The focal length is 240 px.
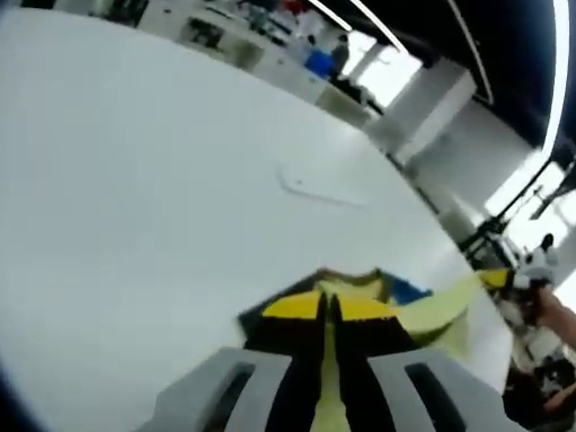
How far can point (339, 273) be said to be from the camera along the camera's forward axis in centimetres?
30.0

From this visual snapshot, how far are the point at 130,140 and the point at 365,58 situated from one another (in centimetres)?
622.3

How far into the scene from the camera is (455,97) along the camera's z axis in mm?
3153

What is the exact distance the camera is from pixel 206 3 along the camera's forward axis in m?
3.266

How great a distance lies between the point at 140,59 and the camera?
15.27 inches

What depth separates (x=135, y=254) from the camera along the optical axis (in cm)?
17.6

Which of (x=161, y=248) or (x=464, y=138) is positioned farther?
(x=464, y=138)

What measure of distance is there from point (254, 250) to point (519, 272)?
1.456 feet

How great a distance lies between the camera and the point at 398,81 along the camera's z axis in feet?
13.576

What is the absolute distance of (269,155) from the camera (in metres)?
0.426

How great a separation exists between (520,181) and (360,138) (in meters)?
4.231

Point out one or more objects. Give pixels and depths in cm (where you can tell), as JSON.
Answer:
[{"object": "shirt", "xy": [435, 308]}, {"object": "white counter", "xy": [125, 186], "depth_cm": 20.9}]

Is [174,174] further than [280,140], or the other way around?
[280,140]

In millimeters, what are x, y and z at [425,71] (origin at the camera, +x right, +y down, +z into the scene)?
(2545, -2739, 3397)

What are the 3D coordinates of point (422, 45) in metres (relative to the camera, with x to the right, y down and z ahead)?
(2.663, -3.517, 3.446)

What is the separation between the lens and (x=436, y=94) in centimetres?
322.4

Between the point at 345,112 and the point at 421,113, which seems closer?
the point at 345,112

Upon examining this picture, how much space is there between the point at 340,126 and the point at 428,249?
650 millimetres
